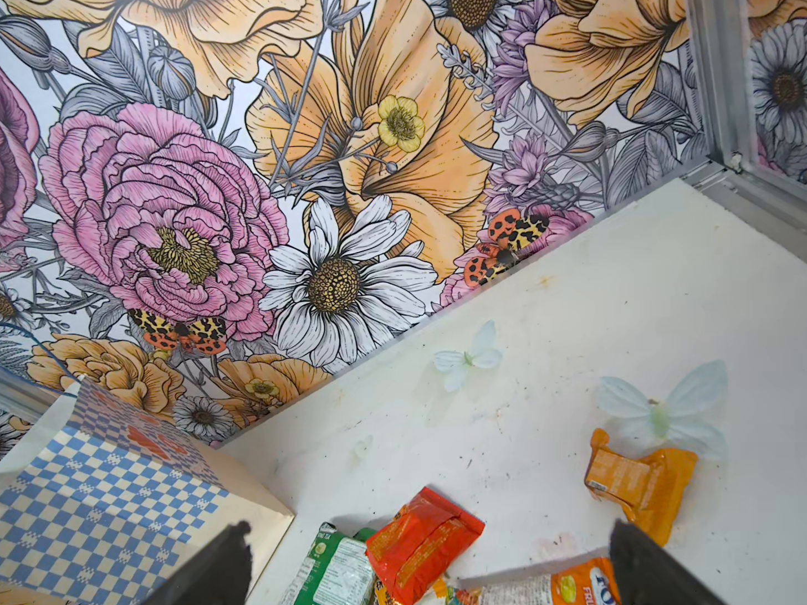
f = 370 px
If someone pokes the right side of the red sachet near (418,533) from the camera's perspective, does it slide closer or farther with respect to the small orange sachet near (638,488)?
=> farther
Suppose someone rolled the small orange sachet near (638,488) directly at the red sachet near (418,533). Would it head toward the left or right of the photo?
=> left
